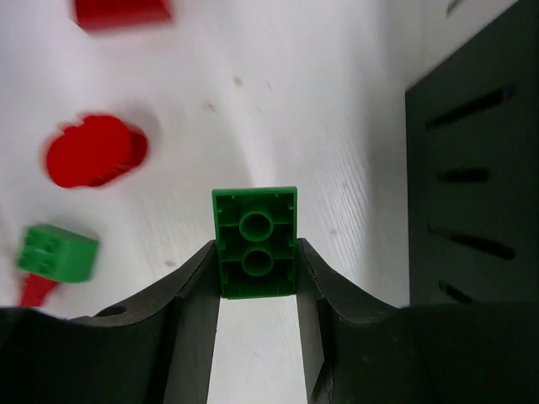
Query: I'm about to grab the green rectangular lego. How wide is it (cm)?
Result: 3.3
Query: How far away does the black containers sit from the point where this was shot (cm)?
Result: 14.9
